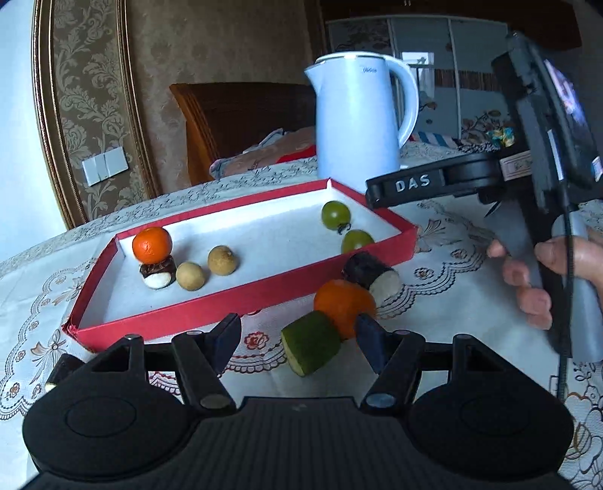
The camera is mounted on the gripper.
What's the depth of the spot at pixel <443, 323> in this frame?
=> I'd say 18.6 cm.
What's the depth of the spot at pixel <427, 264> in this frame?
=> I'd say 25.2 cm.
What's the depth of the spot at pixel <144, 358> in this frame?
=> I'd say 7.7 cm.
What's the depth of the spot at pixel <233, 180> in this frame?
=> I'd say 59.9 cm.
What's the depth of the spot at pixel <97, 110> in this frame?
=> I'd say 69.7 cm.
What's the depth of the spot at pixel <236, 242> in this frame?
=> I'd say 33.3 cm.
